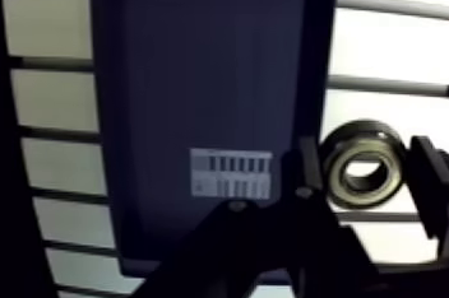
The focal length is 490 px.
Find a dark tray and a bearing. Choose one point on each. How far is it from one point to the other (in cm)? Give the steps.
Dark tray: at (207, 93), depth ~ 28.4 cm
Bearing: at (343, 159), depth ~ 17.3 cm
Gap in the image plane ~ 7.0 cm
Depth gap = 28.4 - 17.3 = 11.1 cm
Straight-line distance = sqrt(gap in the image plane**2 + depth gap**2) = sqrt(7.0**2 + 11.1**2) = 13.1 cm
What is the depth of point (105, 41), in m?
0.253
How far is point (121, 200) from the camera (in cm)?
30.0
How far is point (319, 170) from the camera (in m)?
0.152
